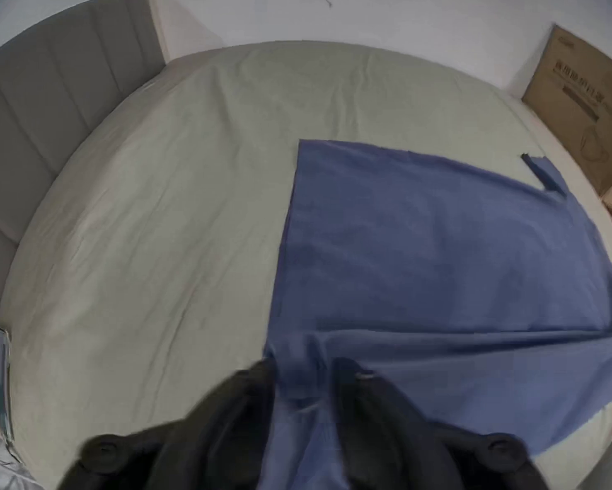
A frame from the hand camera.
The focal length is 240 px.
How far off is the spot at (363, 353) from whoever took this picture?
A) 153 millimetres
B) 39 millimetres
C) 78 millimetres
A

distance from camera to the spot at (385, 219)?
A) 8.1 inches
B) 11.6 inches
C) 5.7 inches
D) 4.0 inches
A

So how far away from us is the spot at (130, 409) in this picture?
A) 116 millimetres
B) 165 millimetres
A

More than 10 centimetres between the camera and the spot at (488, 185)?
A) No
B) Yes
B

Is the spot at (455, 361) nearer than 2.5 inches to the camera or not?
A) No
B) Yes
A

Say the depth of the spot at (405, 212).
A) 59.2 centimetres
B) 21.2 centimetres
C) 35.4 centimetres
B

